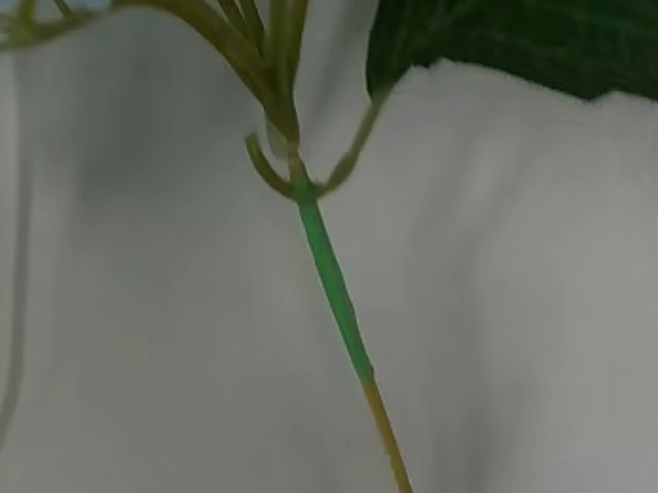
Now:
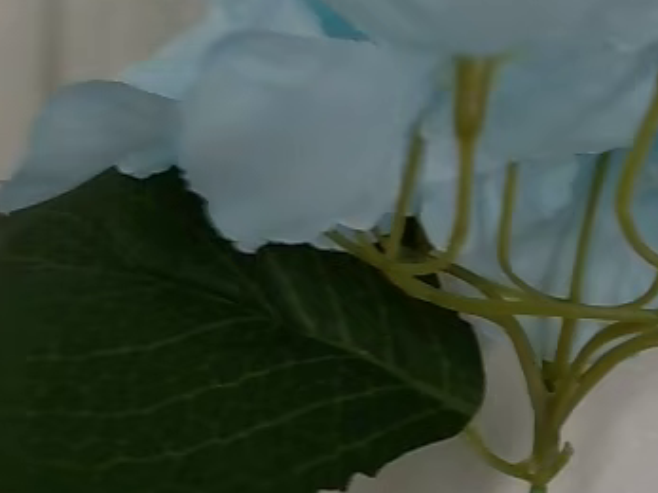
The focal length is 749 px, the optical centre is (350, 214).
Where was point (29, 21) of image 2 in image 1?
out of view
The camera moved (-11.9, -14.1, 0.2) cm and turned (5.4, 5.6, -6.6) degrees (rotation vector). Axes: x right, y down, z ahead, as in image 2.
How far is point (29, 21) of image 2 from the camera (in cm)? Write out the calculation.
Match in image 1: out of view, so can't triangulate
Estimated depth ≈ 16.0 cm
